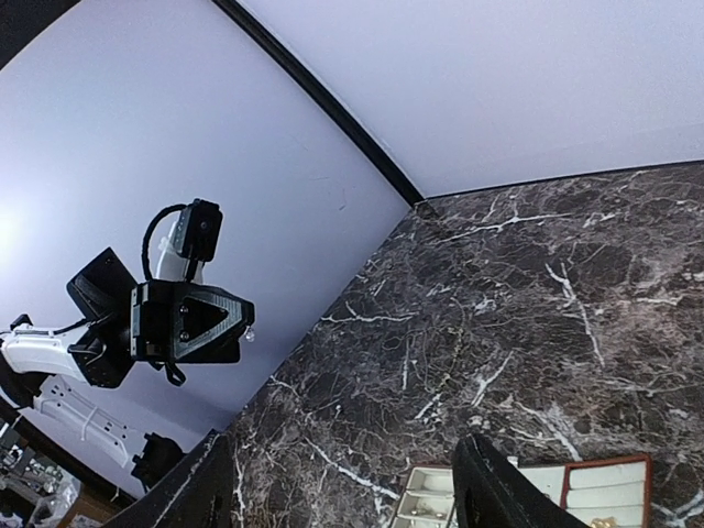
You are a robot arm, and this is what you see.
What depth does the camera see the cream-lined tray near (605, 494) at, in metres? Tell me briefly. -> About 0.173 metres from the camera.
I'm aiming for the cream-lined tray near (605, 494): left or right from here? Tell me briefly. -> Hmm, right.
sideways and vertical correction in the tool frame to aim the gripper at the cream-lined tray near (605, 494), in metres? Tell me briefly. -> You'd move 0.172 metres to the right and 0.123 metres down.
